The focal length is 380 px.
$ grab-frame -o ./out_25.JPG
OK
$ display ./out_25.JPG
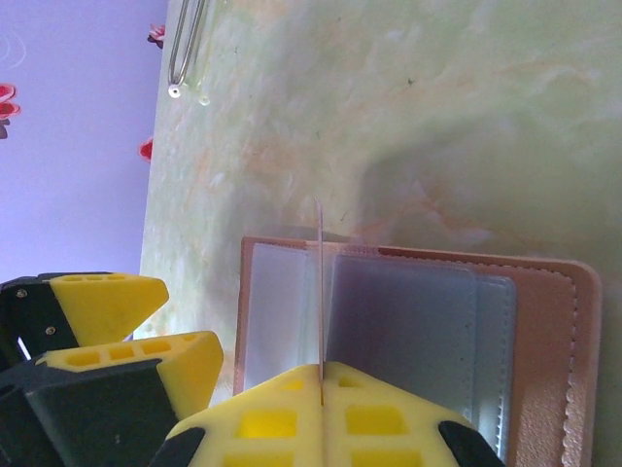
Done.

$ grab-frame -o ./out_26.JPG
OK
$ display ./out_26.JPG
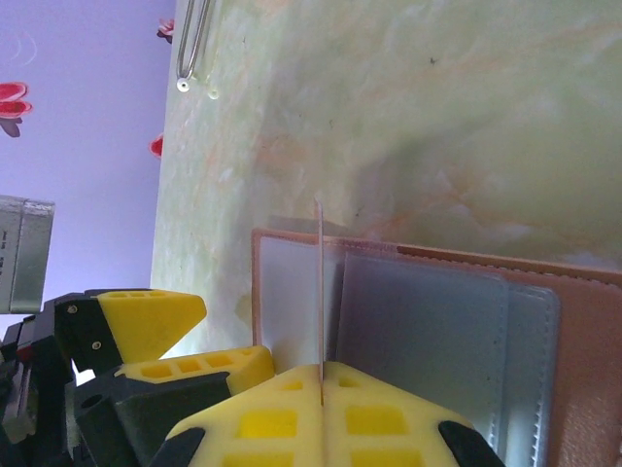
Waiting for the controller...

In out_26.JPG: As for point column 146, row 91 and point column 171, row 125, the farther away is point column 146, row 91.
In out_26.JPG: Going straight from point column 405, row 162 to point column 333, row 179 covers 3.9 cm.
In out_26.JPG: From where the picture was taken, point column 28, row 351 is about 16.2 cm away.
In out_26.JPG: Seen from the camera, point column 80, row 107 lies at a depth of 53.4 cm.
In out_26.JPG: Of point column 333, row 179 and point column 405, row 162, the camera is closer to point column 405, row 162.
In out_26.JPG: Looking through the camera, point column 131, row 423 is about 11.8 cm away.
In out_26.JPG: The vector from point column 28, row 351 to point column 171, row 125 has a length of 36.4 cm.
